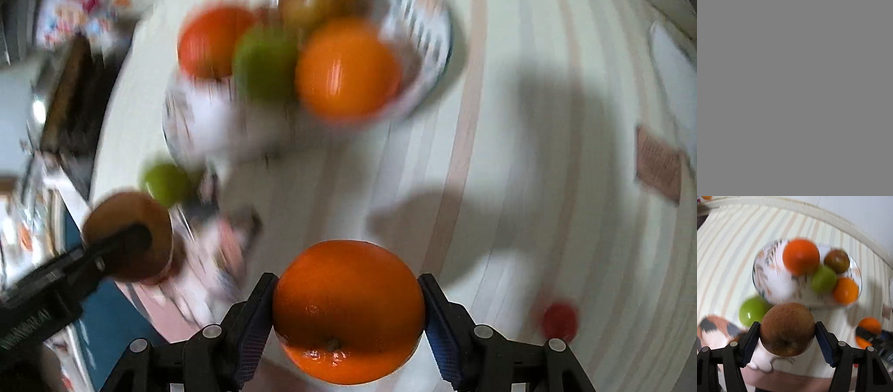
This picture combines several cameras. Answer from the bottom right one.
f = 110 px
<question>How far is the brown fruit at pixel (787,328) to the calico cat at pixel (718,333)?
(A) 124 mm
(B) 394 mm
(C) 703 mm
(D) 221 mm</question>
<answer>D</answer>
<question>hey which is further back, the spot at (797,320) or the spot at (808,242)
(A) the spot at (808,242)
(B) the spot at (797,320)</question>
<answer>A</answer>
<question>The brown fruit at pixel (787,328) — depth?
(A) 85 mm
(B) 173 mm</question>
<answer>A</answer>
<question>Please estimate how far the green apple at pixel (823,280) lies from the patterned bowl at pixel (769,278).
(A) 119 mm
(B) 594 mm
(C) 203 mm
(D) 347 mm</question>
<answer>A</answer>
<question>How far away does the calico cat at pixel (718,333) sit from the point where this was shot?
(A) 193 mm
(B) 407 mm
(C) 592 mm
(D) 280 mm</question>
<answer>A</answer>
